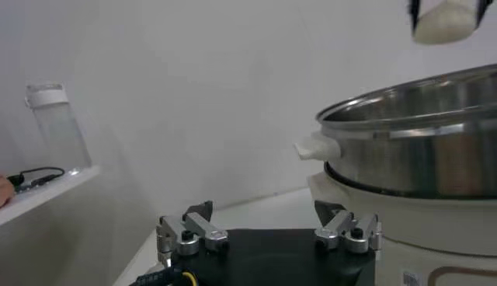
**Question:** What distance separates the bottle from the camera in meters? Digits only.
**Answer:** 0.541

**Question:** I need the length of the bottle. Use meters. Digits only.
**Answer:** 0.201

